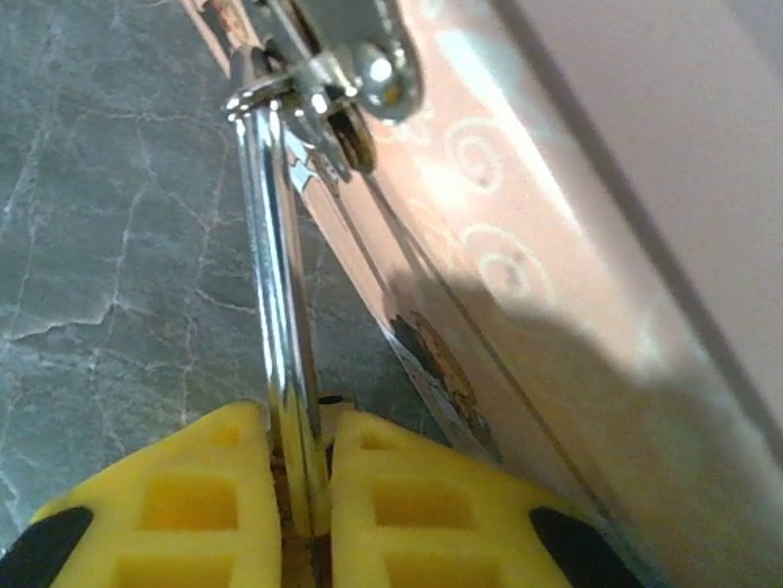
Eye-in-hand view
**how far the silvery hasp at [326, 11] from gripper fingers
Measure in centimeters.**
about 6.5 cm

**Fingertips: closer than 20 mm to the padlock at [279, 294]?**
no

